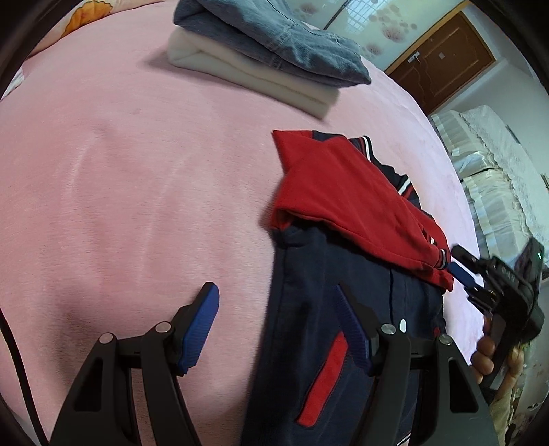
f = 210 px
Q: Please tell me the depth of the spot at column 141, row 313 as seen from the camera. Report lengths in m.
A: 0.096 metres
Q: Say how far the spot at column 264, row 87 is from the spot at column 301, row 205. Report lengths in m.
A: 0.185 metres
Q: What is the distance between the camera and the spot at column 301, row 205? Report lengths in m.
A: 0.156 metres
